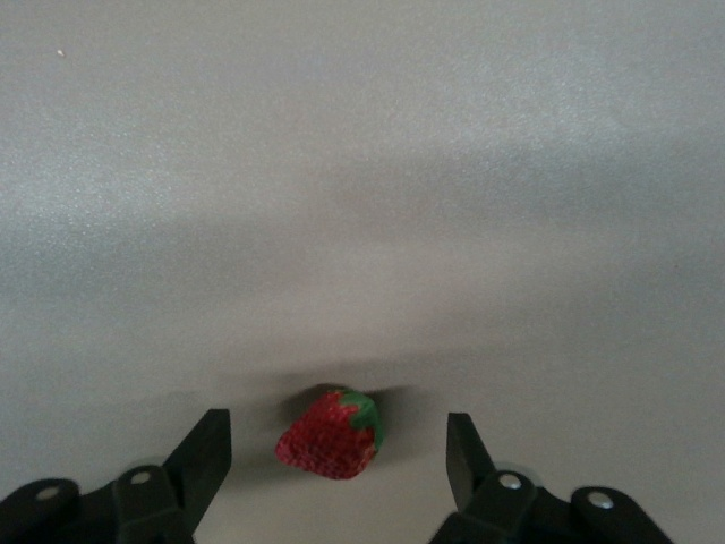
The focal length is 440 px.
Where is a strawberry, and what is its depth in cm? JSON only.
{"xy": [335, 439], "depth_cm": 15.2}
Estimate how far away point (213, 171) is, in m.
0.15
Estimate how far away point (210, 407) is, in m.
0.17
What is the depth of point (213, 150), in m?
0.15
